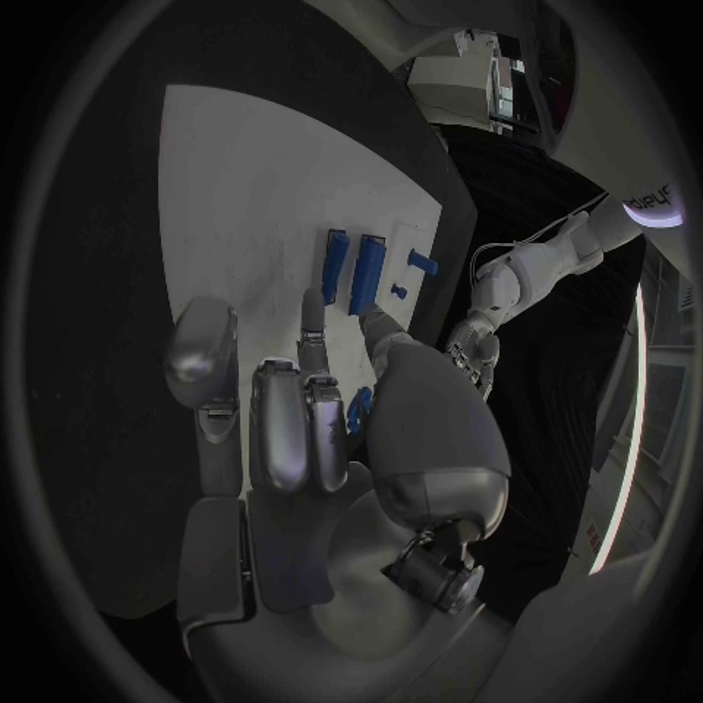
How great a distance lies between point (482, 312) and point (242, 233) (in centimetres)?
41.4

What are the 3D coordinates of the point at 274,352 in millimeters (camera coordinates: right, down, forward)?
(-63, 1, 168)

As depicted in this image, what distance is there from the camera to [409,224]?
0.799 feet

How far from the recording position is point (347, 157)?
136 mm

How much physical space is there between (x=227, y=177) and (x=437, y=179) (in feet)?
1.032

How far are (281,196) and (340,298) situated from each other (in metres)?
0.097

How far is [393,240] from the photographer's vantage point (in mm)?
228

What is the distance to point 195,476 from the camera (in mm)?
147

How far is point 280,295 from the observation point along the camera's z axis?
14.8 cm

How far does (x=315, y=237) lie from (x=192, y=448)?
18.3 centimetres

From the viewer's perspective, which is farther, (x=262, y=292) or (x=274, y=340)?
(x=274, y=340)

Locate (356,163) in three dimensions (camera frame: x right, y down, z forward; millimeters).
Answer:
(10, -133, 145)

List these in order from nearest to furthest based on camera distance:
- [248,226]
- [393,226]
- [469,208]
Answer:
[248,226], [393,226], [469,208]

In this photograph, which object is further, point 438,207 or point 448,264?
point 448,264

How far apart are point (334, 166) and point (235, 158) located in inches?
3.13

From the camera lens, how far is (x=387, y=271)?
0.244m

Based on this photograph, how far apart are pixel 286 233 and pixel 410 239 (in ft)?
0.640

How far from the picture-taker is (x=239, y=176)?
90 millimetres

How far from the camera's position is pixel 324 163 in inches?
4.92

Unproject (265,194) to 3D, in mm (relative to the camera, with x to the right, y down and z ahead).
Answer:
(-52, -81, 106)

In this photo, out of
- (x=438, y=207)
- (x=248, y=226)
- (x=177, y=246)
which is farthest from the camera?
(x=438, y=207)

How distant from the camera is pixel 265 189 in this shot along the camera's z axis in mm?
105

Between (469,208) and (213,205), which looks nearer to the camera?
(213,205)
